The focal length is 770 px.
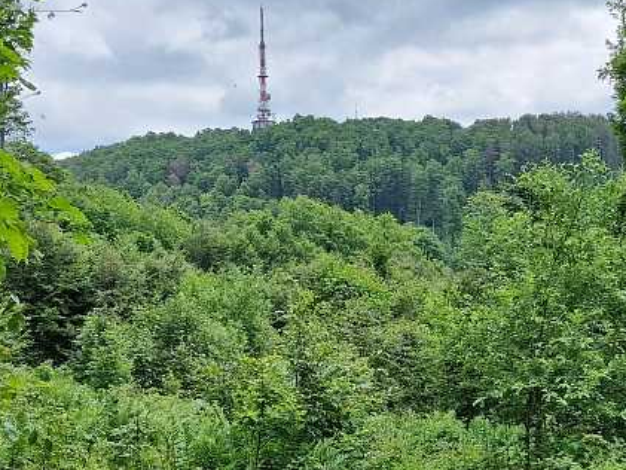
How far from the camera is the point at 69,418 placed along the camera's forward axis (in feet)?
32.1

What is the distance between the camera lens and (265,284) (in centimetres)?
3342

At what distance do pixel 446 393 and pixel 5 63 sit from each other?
1618cm

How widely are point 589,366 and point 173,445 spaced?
778 centimetres

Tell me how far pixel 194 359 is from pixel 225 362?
6.68 m

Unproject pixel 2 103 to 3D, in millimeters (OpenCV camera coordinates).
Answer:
(-1104, -454, 2885)

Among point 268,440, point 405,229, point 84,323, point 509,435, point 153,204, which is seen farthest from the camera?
point 405,229

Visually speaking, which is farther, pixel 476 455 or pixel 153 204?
pixel 153 204

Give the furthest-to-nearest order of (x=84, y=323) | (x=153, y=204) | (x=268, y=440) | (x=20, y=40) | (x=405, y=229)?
(x=405, y=229), (x=153, y=204), (x=84, y=323), (x=268, y=440), (x=20, y=40)

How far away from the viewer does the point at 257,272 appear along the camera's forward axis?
120ft

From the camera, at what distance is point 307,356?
1094 cm

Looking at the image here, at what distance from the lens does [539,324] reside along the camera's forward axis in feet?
46.5

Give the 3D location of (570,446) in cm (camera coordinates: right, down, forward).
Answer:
(481, 397, 1379)

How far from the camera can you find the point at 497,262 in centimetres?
1685

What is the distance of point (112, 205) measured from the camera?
49306 mm

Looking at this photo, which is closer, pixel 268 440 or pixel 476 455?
pixel 268 440

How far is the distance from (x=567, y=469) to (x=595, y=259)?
4482 mm

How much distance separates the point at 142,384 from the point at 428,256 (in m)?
62.3

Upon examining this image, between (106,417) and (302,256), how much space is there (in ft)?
138

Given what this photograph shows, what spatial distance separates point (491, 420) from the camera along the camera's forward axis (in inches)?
583

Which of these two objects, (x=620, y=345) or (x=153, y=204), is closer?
(x=620, y=345)

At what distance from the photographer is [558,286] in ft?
49.2

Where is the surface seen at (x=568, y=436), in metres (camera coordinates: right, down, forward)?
(4.86, 3.84, 14.03)
